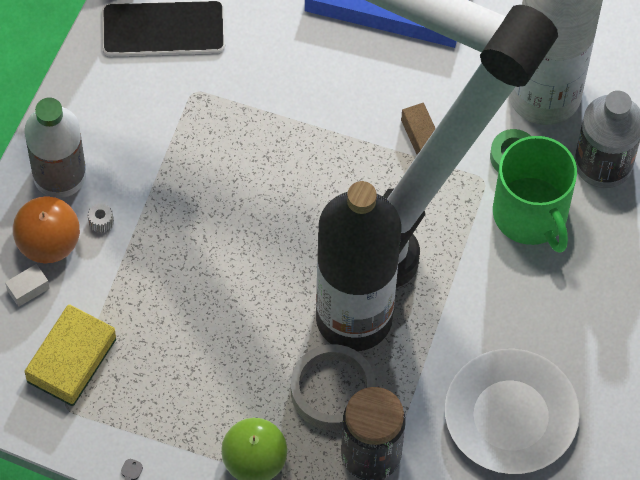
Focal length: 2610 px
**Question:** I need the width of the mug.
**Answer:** Around 0.09 m

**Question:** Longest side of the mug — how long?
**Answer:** Around 0.13 m

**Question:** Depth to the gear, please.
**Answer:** Around 2.99 m

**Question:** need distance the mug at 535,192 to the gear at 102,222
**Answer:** Around 0.50 m

